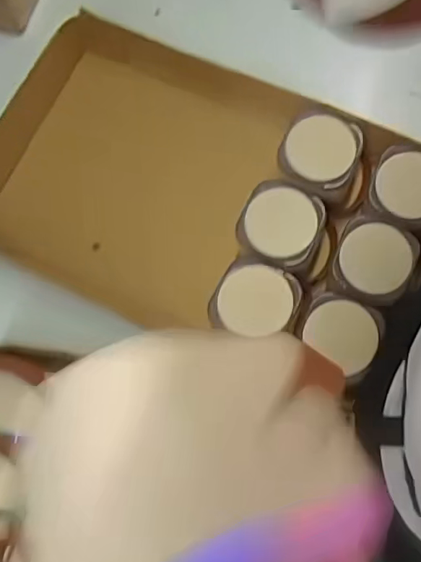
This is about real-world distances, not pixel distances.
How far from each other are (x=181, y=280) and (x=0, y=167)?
23.1 cm

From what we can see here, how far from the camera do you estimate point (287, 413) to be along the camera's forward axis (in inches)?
5.48

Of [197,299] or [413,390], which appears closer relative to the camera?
[413,390]

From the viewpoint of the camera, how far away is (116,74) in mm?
627

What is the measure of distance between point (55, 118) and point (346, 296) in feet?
1.249

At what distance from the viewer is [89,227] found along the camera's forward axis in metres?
0.632

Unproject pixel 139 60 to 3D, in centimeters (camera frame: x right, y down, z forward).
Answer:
(-7.5, -25.1, 63.0)

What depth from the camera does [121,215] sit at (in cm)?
62.5

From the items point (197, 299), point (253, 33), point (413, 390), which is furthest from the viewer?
point (253, 33)

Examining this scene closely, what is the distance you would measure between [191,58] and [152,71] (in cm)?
4.8

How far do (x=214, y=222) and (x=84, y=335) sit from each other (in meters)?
0.200

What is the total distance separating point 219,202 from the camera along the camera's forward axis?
60.6cm

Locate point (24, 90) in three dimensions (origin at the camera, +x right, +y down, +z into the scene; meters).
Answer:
(-0.201, -0.211, 0.641)

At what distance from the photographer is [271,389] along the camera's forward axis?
14.1cm

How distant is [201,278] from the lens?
0.620 meters

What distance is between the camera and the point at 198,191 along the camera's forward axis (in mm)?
607

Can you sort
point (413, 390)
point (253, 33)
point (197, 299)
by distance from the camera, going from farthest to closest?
1. point (253, 33)
2. point (197, 299)
3. point (413, 390)

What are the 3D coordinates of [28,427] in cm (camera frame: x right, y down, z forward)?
(-16.1, 13.6, 49.4)

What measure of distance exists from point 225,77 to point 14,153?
25.5 cm

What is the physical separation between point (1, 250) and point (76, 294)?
9.6 centimetres

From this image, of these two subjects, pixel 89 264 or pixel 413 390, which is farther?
pixel 89 264

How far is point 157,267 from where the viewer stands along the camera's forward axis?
0.627m
